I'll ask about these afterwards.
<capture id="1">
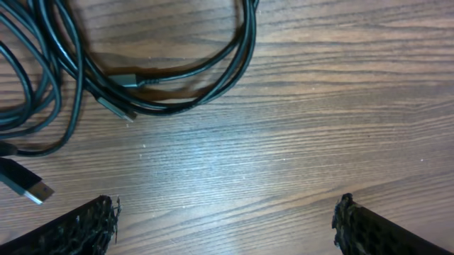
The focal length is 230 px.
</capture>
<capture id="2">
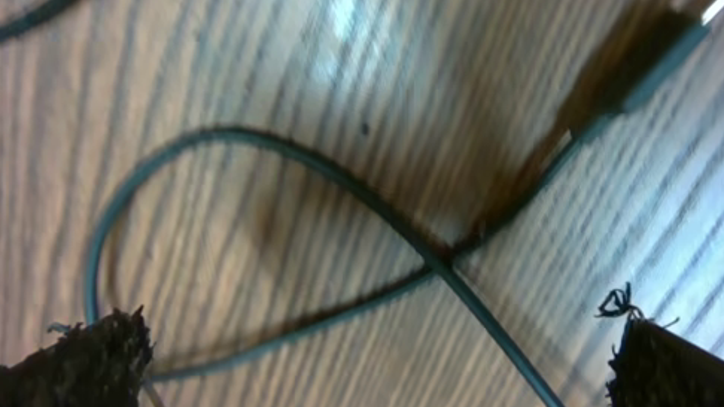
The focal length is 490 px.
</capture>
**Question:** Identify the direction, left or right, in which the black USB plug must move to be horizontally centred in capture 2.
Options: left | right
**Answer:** left

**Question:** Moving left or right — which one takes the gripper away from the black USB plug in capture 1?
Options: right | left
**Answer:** right

